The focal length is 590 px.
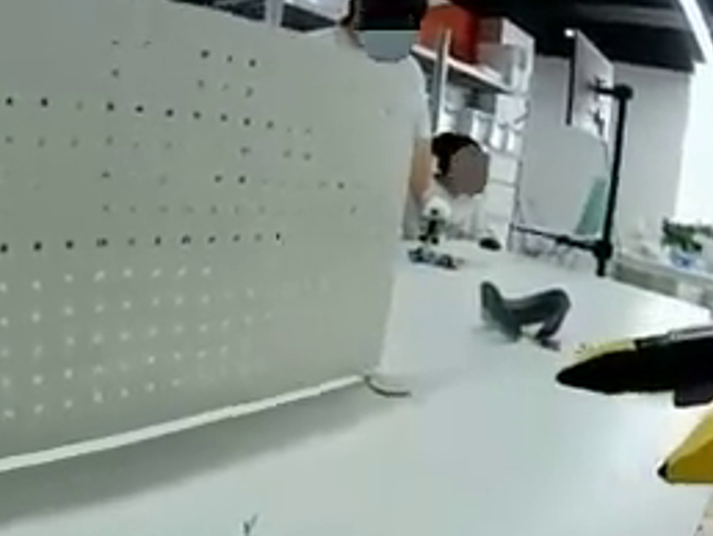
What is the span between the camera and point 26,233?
1.183 feet

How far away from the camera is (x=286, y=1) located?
9.064ft

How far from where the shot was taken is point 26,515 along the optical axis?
33.2cm

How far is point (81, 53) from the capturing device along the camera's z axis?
0.36 m

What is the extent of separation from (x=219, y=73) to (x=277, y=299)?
0.22 m

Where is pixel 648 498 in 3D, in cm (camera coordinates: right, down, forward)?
(30.3, 21.7, 50.2)

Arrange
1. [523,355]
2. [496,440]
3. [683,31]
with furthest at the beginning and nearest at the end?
[683,31]
[523,355]
[496,440]

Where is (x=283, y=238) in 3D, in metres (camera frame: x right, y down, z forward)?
(-0.069, -0.027, 0.549)

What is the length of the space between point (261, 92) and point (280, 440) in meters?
0.32

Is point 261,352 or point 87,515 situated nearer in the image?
point 87,515

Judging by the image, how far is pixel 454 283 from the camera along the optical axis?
4.593 ft

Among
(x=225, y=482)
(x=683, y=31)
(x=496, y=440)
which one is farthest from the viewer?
(x=683, y=31)

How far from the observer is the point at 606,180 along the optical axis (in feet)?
7.08

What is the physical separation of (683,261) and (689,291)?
1.075 feet

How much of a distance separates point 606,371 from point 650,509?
0.29m

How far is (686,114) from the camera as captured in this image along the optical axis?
16.543ft

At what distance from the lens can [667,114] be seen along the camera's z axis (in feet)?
16.99

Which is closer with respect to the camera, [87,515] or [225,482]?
[87,515]

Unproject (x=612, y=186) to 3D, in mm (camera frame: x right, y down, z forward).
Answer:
(1022, -333, 2151)

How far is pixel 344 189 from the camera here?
59.8 centimetres

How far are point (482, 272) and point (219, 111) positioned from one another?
1261mm

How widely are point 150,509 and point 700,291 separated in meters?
3.50
